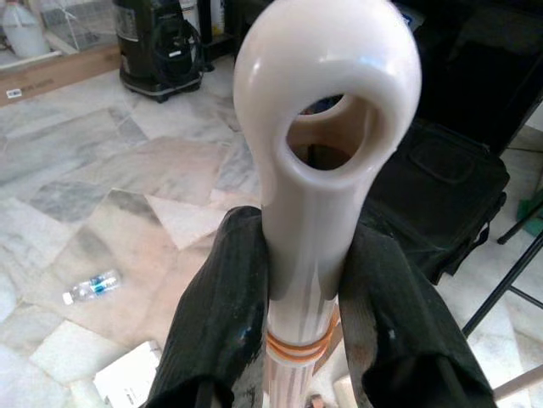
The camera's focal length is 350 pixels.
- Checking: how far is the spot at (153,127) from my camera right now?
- Maybe 1.291 metres.
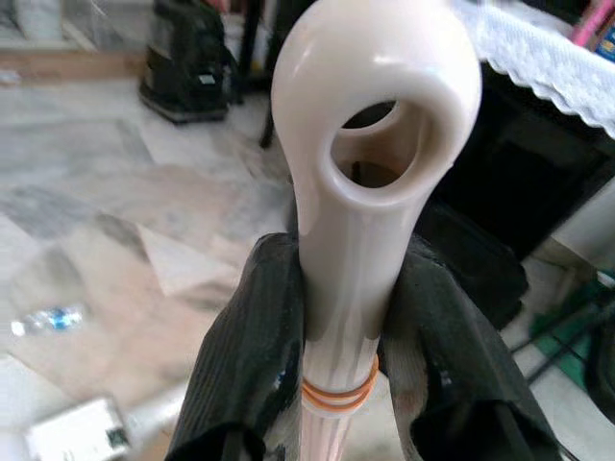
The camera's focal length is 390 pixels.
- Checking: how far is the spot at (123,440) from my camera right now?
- Maybe 0.712 metres.
